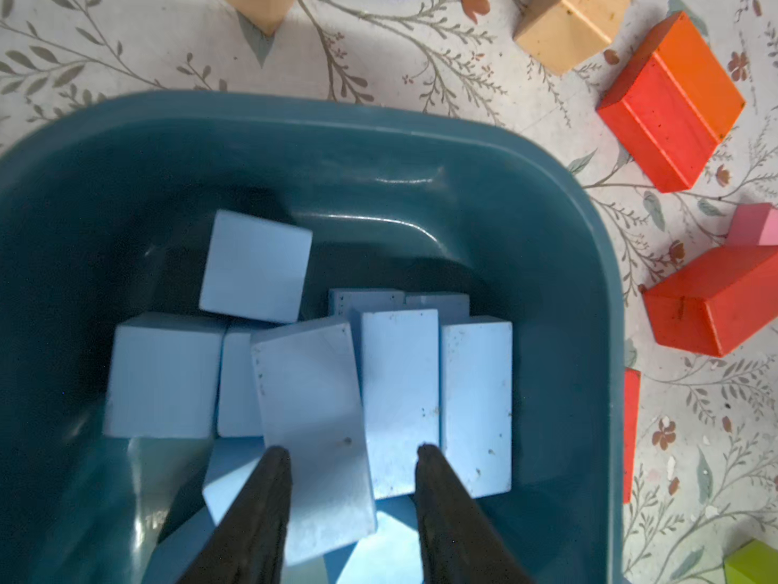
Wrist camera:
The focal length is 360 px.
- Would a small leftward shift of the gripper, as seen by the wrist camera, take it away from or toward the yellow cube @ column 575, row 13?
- Away from.
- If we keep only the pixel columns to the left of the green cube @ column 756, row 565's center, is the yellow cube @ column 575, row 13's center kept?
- Yes.
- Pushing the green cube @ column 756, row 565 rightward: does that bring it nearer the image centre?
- No.
